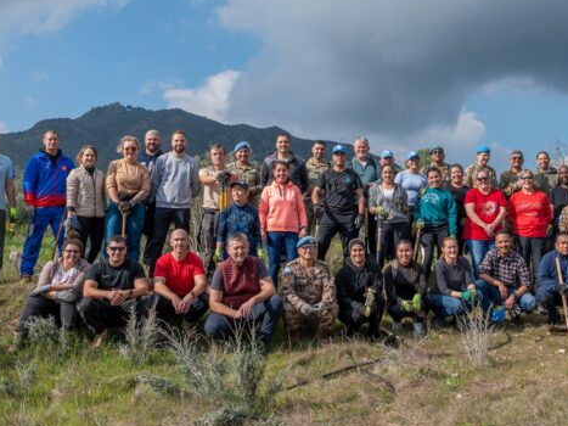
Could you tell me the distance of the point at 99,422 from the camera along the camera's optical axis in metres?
5.19

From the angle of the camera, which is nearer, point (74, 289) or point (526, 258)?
point (74, 289)

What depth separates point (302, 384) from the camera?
5.97 meters

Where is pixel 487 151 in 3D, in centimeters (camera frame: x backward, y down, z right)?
(-934, -91, 302)

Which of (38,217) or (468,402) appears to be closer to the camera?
(468,402)

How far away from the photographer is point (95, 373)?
21.0ft

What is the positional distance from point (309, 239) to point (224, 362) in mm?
1862

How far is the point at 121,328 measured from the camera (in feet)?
23.7

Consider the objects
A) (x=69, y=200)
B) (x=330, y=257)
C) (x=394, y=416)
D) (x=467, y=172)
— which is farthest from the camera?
(x=330, y=257)

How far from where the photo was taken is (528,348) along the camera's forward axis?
706 centimetres

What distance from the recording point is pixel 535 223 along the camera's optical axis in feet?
28.4

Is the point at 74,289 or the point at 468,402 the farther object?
the point at 74,289

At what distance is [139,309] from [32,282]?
2007mm

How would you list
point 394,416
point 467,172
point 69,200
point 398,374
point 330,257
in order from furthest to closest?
point 330,257
point 467,172
point 69,200
point 398,374
point 394,416

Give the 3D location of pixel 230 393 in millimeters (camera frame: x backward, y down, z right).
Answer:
(-5123, 1398, -408)

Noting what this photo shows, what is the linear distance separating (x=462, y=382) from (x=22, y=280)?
5.54 m

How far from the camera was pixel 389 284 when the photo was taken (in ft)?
25.5

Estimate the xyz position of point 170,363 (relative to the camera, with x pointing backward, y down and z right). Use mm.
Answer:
(-6720, 1518, -1137)

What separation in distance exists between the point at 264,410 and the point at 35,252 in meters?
4.47

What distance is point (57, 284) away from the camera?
7.03m

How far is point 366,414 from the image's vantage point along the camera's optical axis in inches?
202

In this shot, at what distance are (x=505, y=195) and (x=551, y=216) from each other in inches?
31.9

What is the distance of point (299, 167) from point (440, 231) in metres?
2.08
